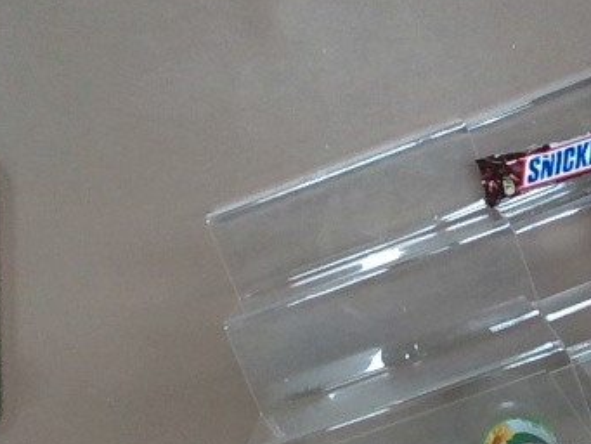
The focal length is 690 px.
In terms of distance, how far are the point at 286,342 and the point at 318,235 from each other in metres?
0.093

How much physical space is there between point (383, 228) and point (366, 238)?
0.056 ft

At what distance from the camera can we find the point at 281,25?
574 mm

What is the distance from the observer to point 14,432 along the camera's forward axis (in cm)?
64.6

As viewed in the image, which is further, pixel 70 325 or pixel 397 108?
pixel 70 325

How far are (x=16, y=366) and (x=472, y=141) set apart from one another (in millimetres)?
440

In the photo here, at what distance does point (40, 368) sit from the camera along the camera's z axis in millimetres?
635

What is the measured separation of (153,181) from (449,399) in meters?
0.304

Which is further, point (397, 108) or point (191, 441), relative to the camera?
point (191, 441)

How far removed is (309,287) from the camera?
58.7 centimetres

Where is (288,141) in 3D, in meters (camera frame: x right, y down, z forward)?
(-0.005, -0.068, 0.582)

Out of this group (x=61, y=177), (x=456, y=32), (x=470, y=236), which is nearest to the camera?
(x=470, y=236)

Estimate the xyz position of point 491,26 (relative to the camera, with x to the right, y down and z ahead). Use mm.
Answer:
(160, -161, 551)

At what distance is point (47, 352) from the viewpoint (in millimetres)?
632

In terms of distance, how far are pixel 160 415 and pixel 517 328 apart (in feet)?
1.080

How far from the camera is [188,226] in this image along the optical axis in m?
0.602

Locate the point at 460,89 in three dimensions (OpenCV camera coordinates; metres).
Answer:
(0.136, -0.110, 0.560)

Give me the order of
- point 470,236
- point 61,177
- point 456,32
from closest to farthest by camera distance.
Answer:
point 470,236, point 456,32, point 61,177

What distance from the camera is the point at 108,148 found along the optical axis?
60.3 centimetres

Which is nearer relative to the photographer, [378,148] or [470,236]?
[470,236]

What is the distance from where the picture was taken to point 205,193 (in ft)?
1.957

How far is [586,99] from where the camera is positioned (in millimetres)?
543

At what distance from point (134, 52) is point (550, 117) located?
0.348 metres
